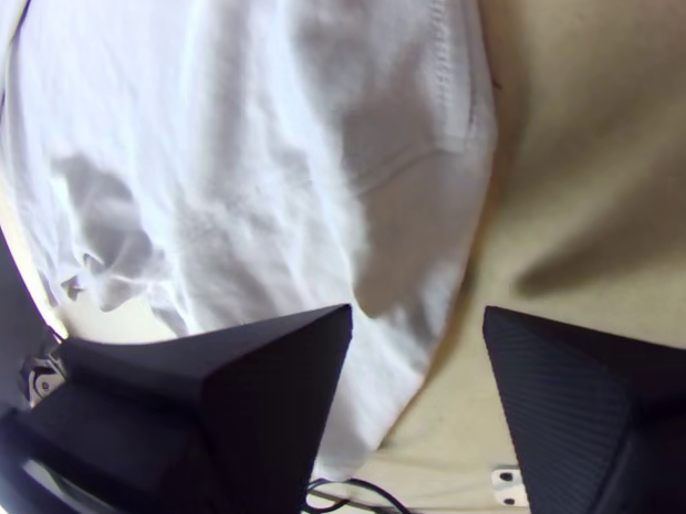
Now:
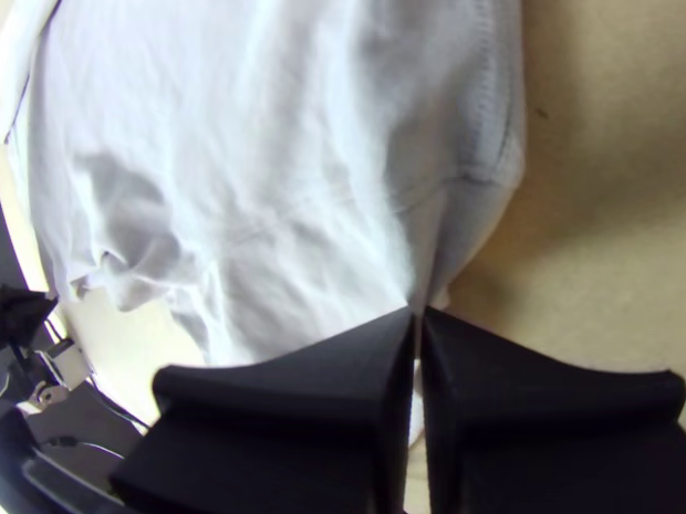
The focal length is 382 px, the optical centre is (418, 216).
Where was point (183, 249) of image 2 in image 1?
[153, 245]
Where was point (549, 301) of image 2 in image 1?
[518, 284]
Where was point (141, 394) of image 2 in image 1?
hidden
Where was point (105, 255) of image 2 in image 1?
[86, 257]
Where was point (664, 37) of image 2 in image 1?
out of view
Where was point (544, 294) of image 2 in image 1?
[512, 277]
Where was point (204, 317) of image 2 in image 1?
[179, 312]
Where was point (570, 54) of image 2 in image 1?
[523, 14]
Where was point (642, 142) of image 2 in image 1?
[612, 108]
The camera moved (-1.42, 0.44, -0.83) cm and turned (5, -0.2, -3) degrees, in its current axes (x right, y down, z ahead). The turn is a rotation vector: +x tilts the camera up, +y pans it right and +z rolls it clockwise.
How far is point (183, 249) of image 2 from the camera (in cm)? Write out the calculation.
In image 1: (153, 245)
Lens distortion: too large to triangulate
Estimated depth ≈ 16.4 cm
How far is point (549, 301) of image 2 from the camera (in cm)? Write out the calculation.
In image 1: (518, 284)
Lens distortion: too large to triangulate
Estimated depth ≈ 12.3 cm
